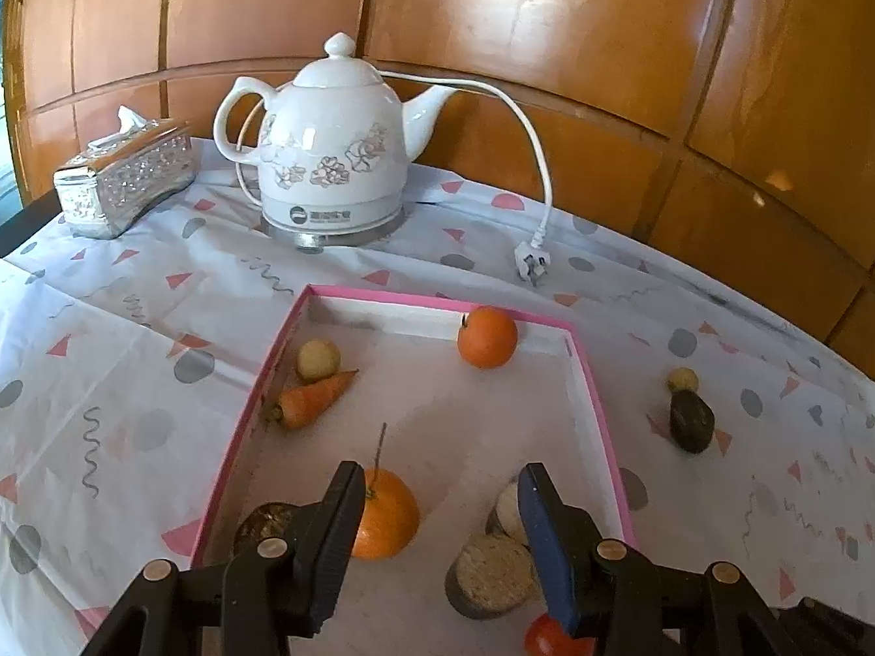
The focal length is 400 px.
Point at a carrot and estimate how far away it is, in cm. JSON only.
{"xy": [312, 400], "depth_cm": 20.7}
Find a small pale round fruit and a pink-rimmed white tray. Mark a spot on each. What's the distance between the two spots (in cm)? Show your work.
Small pale round fruit: pixel (317, 359), depth ≈ 22.2 cm
Pink-rimmed white tray: pixel (498, 421), depth ≈ 23.5 cm
Difference across the image ≈ 11.1 cm
Depth difference = 23.5 - 22.2 = 1.3 cm
Straight-line distance = √(difference across the image² + depth difference²) = √(11.1² + 1.3²) = 11.2 cm
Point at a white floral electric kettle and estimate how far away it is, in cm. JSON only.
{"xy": [329, 151], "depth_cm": 29.0}
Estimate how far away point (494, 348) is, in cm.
25.0
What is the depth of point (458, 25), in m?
0.326
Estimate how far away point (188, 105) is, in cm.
45.0
